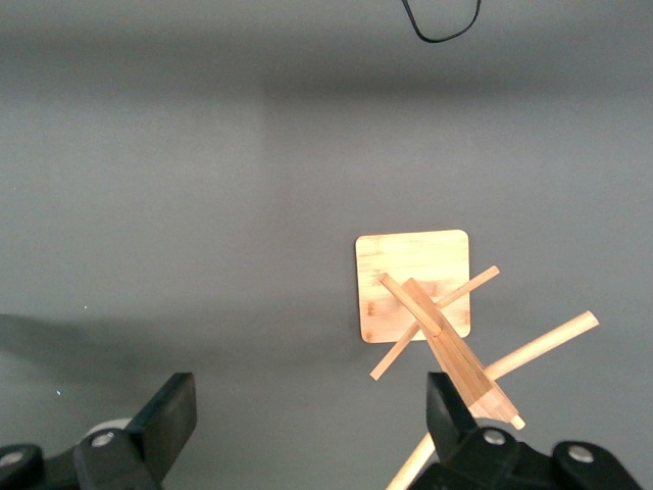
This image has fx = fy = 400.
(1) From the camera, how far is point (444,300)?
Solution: 0.456 metres
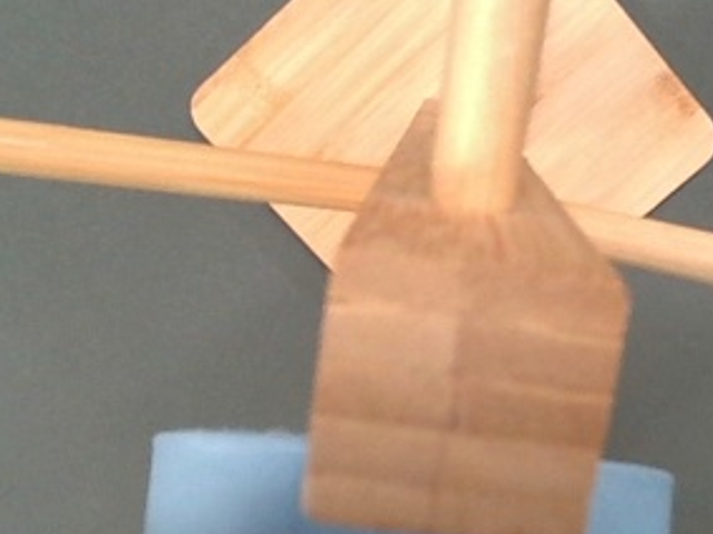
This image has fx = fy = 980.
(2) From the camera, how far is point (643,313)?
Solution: 0.424 metres
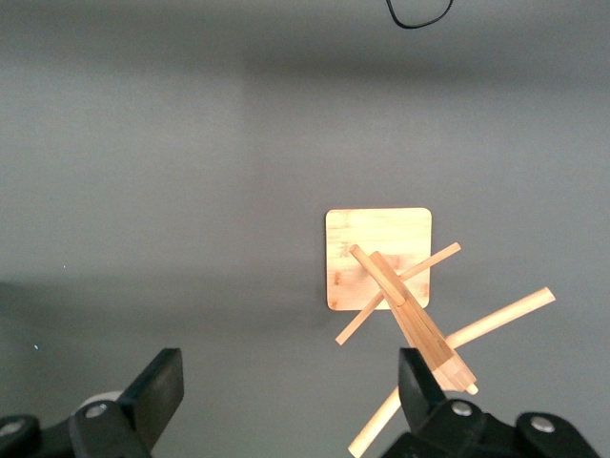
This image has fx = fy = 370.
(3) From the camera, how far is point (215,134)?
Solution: 0.561 metres
